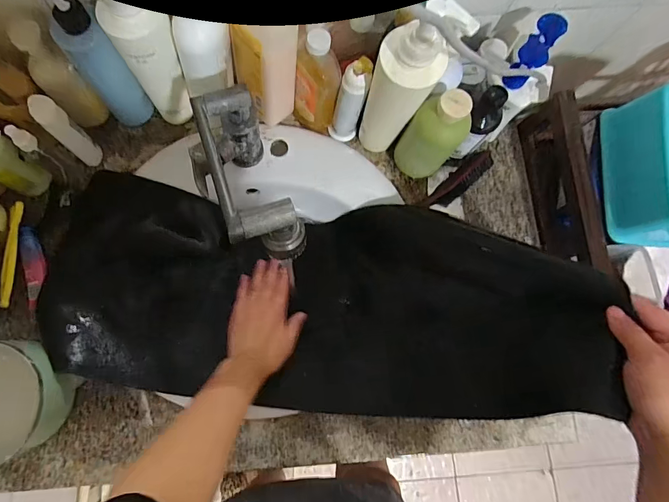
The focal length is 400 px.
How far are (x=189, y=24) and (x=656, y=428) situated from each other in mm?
605

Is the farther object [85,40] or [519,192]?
[519,192]

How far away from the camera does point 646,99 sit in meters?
0.56

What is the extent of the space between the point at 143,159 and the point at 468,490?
1.34m

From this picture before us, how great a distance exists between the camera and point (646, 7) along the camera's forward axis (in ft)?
2.05

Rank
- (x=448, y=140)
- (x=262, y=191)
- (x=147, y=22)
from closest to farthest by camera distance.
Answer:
(x=147, y=22), (x=448, y=140), (x=262, y=191)

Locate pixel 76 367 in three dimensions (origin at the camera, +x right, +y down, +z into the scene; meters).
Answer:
(-0.361, 0.163, 0.517)

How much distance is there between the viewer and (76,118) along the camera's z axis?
55.6 cm

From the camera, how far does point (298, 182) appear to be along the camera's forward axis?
0.63 meters

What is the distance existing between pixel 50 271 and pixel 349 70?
49.8 centimetres

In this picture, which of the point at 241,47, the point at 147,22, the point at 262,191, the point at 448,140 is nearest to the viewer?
the point at 147,22

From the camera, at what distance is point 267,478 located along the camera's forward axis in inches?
41.88

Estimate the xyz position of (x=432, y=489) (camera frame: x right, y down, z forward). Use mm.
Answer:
(297, 740, 1271)

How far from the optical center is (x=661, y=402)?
36.0 centimetres

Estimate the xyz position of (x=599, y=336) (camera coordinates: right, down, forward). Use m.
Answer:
(0.252, 0.083, 0.411)

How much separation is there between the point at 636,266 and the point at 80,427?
0.84 metres

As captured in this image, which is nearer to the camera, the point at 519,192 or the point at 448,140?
the point at 448,140

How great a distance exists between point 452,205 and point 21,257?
0.66 metres

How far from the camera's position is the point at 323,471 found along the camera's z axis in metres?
1.22

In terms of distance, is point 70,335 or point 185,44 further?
point 70,335

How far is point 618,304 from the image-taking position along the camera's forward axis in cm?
40.9

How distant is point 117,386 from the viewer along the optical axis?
1.730 ft

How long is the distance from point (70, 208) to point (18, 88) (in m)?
0.17
